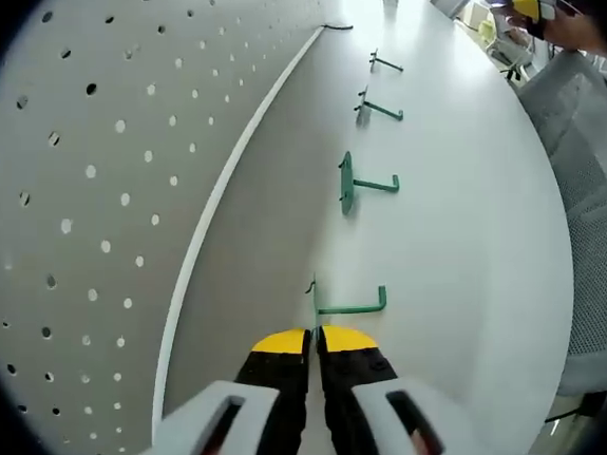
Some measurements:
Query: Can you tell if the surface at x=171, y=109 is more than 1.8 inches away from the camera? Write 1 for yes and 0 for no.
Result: 1
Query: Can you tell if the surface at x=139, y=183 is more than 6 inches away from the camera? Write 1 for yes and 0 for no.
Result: 0
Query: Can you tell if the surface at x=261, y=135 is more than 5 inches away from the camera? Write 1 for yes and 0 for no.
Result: 1
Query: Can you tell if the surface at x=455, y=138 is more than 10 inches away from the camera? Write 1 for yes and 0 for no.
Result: 0
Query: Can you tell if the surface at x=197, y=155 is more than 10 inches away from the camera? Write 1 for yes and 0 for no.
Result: 0
